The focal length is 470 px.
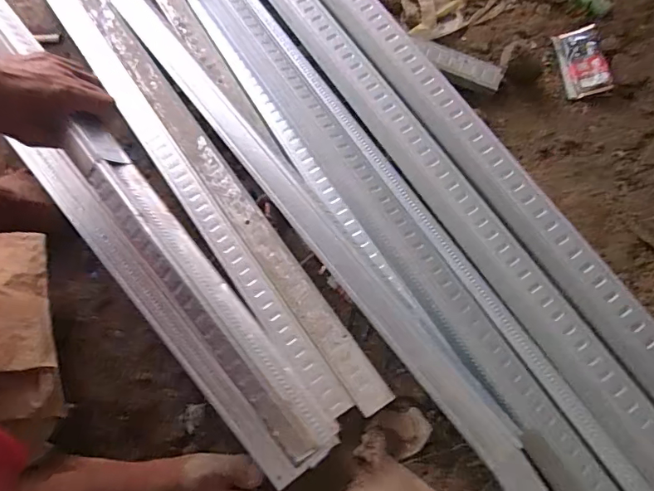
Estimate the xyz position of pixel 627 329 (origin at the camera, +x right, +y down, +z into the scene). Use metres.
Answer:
(0.255, 0.071, 0.396)

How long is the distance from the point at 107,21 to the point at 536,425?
0.70m

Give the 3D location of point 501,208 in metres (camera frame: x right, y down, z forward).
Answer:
(0.165, -0.035, 0.443)

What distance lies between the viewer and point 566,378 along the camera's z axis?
0.43m

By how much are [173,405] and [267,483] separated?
0.13 m

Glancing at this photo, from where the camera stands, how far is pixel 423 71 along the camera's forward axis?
47.3cm

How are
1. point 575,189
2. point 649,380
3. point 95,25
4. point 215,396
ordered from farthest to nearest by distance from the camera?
1. point 95,25
2. point 575,189
3. point 215,396
4. point 649,380

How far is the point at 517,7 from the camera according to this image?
0.66m

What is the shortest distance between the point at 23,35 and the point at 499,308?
570 millimetres

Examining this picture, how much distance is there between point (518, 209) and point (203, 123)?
0.37 meters

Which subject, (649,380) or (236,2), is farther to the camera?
(236,2)

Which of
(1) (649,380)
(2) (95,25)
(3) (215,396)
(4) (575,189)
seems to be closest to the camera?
(1) (649,380)

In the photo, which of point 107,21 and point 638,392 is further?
point 107,21

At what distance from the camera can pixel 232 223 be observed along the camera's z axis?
20.98 inches

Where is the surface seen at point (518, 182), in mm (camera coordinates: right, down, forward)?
(178, -59, 436)

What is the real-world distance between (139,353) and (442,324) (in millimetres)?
330

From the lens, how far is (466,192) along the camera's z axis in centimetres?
45.9

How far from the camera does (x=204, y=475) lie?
0.45m

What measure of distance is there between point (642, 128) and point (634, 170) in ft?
0.21

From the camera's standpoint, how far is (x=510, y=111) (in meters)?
0.61

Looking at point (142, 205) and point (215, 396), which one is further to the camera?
point (215, 396)

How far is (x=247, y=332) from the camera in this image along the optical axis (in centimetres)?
38.3

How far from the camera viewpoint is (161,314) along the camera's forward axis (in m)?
0.48
